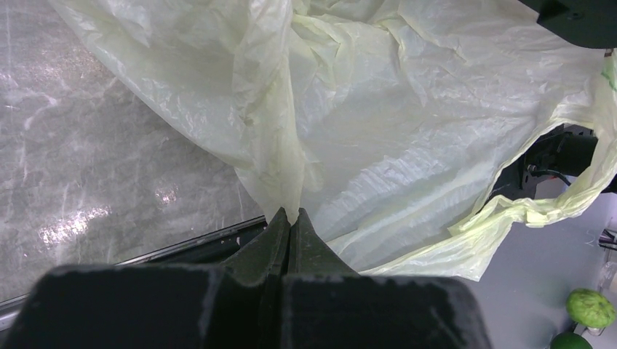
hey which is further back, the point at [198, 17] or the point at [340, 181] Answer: the point at [340, 181]
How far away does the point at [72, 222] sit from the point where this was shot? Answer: 21 centimetres
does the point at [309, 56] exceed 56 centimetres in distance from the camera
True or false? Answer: false
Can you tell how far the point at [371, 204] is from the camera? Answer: 26 centimetres
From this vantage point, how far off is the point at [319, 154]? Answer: 25 centimetres
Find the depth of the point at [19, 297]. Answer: 20 centimetres
